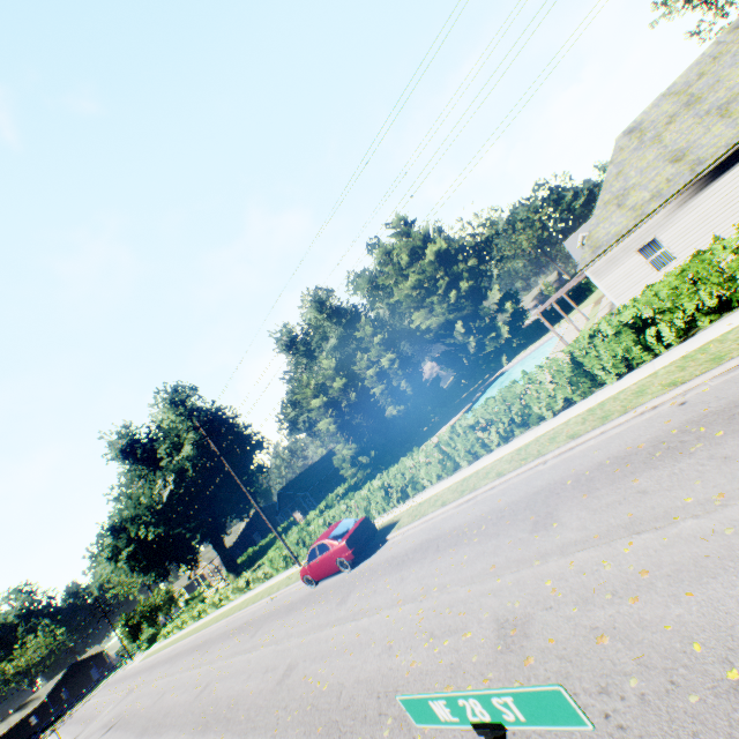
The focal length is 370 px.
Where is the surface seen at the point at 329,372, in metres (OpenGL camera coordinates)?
(-4.27, -0.31, -39.56)

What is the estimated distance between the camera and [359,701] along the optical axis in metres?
6.84

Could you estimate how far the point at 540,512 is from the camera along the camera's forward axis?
26.7 feet

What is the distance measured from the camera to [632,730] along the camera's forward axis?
344cm

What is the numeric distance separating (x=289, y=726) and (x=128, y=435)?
44.8m

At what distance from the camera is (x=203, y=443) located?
128ft

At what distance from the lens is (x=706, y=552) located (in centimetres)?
446

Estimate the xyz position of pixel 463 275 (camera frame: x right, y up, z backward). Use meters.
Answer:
(11.81, 11.81, -46.38)

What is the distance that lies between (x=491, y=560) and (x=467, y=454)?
303 inches

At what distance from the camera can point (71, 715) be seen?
5478 centimetres

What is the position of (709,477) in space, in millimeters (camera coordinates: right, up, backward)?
(5040, -1600, -5477)

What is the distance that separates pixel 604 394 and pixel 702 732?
32.1ft

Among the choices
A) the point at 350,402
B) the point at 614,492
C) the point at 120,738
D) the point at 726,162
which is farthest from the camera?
the point at 350,402

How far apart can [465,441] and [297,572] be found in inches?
564

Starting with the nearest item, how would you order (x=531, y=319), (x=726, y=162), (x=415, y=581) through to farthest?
(x=415, y=581) → (x=726, y=162) → (x=531, y=319)

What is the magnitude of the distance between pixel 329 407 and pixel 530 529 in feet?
97.7

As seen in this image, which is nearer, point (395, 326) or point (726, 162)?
point (726, 162)

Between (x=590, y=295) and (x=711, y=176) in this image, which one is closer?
(x=711, y=176)

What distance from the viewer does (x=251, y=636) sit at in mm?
17266

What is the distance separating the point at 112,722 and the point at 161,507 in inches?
624

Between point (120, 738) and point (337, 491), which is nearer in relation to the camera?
point (120, 738)

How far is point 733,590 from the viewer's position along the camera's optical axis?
3.86 meters

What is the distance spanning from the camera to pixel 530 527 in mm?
7898
